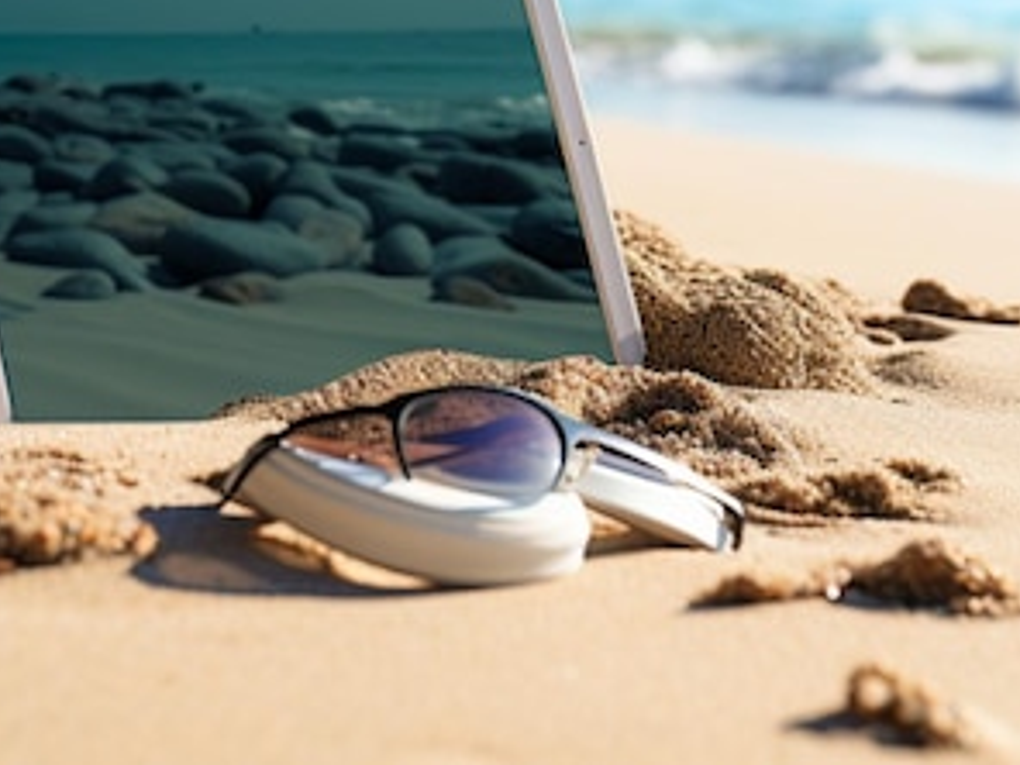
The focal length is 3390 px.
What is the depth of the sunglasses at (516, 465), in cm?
96.1
